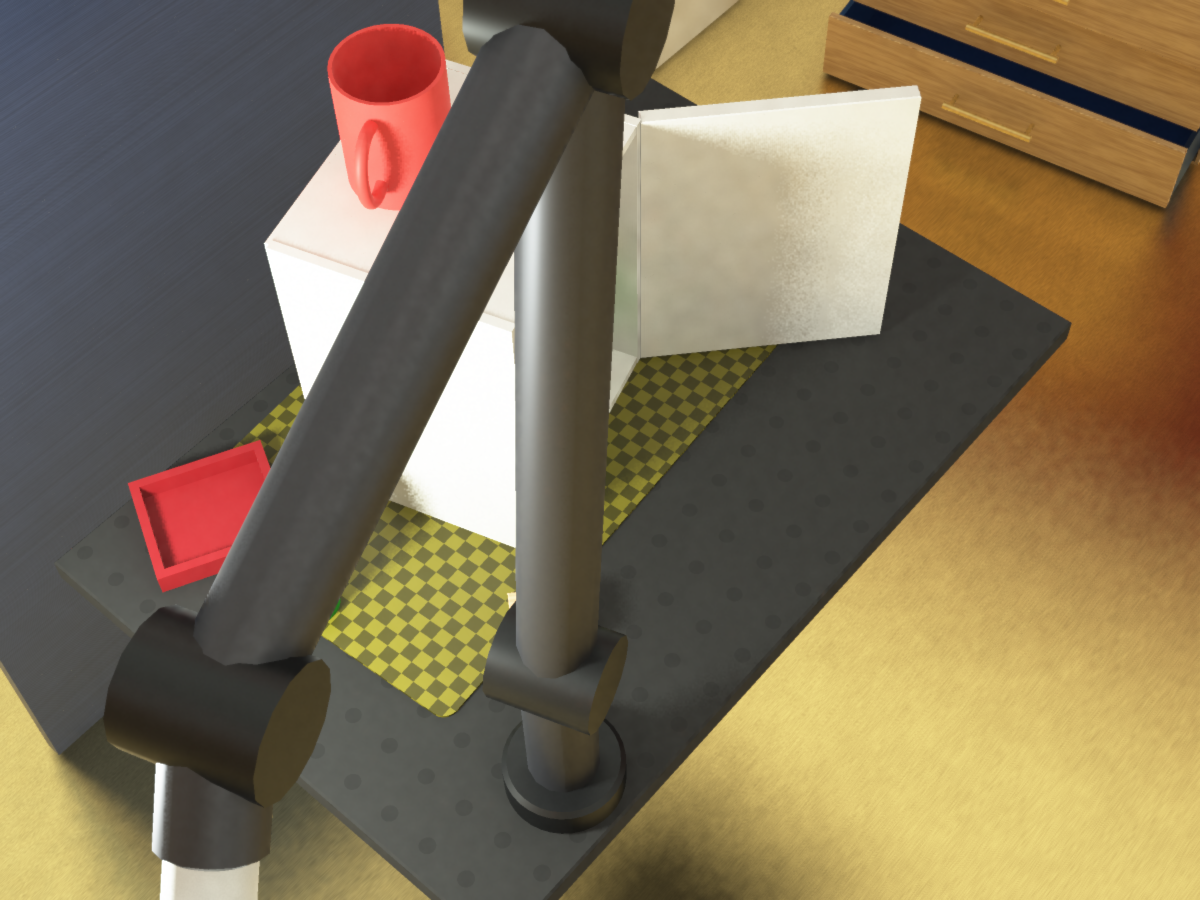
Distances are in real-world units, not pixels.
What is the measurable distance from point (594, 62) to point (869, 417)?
816 millimetres

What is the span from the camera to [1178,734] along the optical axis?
224.5cm

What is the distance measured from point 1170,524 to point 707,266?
117.8 cm

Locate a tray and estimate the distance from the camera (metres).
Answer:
(198, 512), 1.513 metres

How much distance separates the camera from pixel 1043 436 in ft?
8.250

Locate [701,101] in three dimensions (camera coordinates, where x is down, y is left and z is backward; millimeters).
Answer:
(-574, -167, -2914)

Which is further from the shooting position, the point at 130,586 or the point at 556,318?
the point at 130,586

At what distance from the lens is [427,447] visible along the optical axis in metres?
1.421

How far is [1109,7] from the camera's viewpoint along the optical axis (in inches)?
100.80

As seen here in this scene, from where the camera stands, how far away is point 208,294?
1.981 m

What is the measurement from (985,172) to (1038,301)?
0.270 metres

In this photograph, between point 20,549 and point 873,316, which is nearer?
point 873,316

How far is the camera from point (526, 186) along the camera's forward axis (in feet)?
2.654

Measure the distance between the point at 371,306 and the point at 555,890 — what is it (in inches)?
25.73

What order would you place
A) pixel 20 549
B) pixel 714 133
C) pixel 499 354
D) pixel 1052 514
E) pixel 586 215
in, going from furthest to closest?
pixel 1052 514
pixel 20 549
pixel 714 133
pixel 499 354
pixel 586 215

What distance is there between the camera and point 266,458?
1.523 metres

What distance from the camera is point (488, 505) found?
145.3 centimetres

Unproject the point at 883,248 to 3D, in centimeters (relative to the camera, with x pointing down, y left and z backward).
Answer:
(-17.2, -24.2, -151.4)
